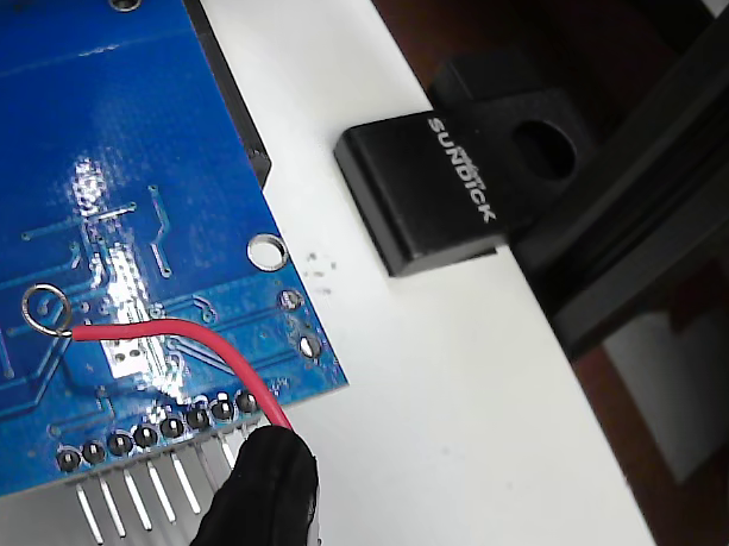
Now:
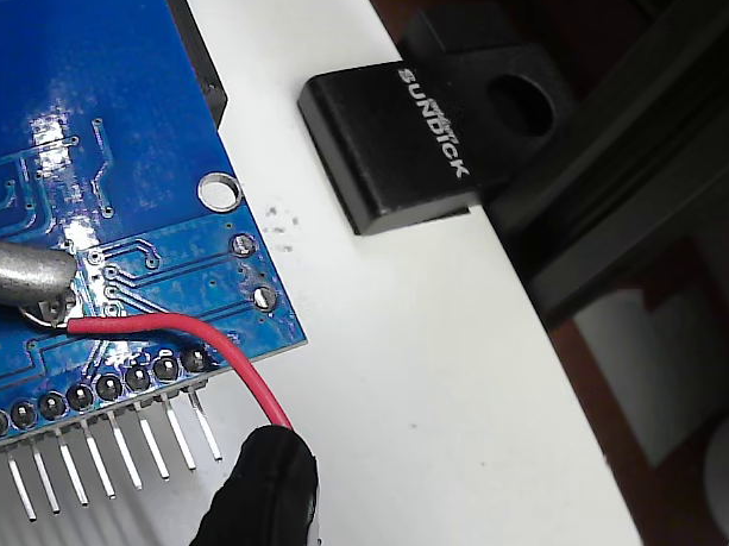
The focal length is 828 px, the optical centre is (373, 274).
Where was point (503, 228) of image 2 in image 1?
[530, 267]
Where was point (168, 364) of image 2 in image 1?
[225, 407]
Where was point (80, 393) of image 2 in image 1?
[146, 433]
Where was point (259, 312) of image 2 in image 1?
[305, 359]
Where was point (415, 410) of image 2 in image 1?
[447, 440]
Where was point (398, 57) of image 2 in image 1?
[428, 105]
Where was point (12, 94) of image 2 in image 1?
[72, 161]
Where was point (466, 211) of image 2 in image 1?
[494, 251]
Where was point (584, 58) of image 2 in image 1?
[611, 85]
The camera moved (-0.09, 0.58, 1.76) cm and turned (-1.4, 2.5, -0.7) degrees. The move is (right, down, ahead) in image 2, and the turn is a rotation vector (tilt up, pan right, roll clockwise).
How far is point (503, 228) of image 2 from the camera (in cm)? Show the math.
In image 1: (530, 267)
Lens distortion: small
Corrected for the turn = (530, 267) rotated by (1.4, -2.5, 0.7) degrees = (493, 249)
Shift in y = 249 − 228 = 21 px
Pixels from centre = 249 − 274 = -25 px
Depth = (focal length × move down − pixels from centre × move ahead) ÷ shift = (828 × 0.58 − (-25) × 1.76) ÷ 21 = (480.24 − (-44)) ÷ 21 = 524.24 ÷ 21 = 25.0 cm
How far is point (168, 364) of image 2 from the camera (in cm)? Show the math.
In image 1: (225, 407)
Lens distortion: too large to triangulate
Depth by eye ≈ 12.7 cm
